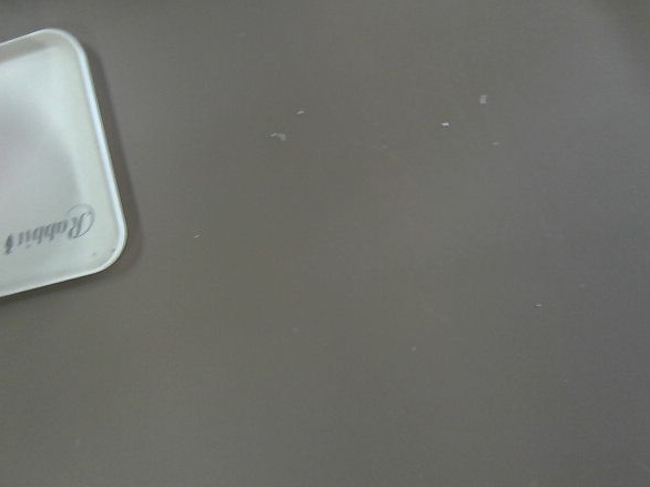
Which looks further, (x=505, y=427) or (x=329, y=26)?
(x=329, y=26)

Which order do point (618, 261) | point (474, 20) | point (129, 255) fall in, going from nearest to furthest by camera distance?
point (618, 261) < point (474, 20) < point (129, 255)

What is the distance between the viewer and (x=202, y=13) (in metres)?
0.438

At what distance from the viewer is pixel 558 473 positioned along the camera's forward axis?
377 millimetres

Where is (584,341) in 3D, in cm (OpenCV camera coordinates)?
(19.1, 7.2, 38.0)

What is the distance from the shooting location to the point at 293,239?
415 mm

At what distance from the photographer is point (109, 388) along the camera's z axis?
0.427 metres

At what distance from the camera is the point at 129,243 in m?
0.433

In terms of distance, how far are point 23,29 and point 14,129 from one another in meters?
0.093

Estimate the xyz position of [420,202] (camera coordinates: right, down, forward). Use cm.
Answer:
(7.5, -3.2, 40.3)

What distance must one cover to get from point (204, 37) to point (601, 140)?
32.9 centimetres

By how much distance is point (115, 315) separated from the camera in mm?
431

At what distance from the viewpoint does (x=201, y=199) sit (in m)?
0.427

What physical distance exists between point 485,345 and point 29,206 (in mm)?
393

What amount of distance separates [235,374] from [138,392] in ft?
0.275

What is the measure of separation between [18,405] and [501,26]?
0.505 meters

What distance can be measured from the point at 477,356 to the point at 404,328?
0.191 feet

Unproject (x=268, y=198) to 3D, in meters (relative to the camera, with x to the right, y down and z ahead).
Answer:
(-0.046, -0.037, 0.420)

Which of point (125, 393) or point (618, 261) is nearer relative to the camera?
point (618, 261)

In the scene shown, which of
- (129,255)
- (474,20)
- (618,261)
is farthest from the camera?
(129,255)

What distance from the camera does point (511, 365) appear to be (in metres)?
0.386

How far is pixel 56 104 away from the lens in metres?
0.443

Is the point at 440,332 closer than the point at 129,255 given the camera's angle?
Yes
